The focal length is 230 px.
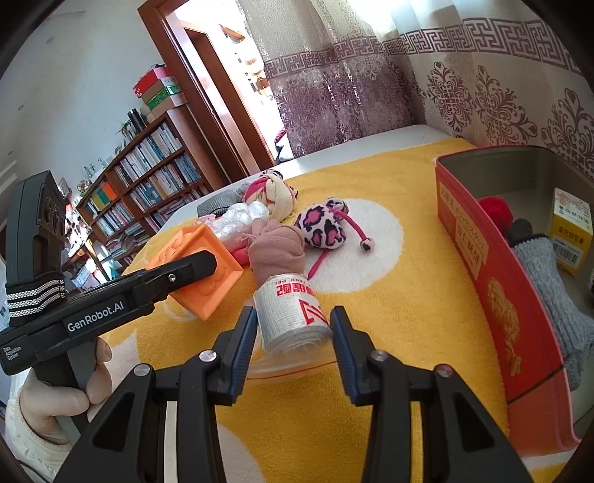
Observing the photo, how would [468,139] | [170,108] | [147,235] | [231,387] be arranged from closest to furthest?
[231,387]
[468,139]
[170,108]
[147,235]

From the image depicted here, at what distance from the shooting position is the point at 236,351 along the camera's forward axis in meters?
0.082

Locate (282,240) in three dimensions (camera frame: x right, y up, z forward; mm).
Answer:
(-8, 10, 174)

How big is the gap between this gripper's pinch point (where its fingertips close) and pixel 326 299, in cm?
5.9

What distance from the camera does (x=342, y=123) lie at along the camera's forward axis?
0.574m

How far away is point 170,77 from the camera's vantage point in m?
0.949

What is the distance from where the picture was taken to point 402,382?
0.061 metres

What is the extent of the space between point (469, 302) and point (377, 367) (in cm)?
10.8

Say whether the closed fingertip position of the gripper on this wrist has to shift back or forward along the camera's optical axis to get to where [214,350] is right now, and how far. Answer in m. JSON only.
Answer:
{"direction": "back", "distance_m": 0.048}

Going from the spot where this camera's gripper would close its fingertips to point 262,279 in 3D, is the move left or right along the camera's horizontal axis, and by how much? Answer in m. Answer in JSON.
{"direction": "left", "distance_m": 0.025}

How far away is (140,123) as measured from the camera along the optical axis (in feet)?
3.495

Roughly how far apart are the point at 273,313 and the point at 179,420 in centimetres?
7.2

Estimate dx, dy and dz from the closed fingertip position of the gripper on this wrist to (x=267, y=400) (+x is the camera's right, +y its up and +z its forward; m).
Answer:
(-0.018, -0.063, 0.003)

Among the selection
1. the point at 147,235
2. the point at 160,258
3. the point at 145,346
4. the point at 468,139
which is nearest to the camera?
the point at 160,258

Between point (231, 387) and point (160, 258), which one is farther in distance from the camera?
point (160, 258)

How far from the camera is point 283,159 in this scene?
2792 millimetres

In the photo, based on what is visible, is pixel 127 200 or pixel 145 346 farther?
pixel 127 200

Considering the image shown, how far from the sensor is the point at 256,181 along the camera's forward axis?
11.76 inches

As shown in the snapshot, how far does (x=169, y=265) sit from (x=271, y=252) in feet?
0.245

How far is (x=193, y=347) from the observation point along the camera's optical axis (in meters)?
0.196

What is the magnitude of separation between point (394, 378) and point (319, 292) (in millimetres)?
128

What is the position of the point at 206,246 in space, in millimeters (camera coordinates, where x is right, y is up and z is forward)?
(-64, 6, 161)

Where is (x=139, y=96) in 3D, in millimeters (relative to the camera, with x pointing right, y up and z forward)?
(-982, 1004, 941)

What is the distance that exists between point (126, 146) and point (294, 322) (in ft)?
5.752

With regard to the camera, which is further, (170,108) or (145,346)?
(170,108)

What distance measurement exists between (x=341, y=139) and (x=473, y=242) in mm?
567

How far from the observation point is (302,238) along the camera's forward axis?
18.9 centimetres
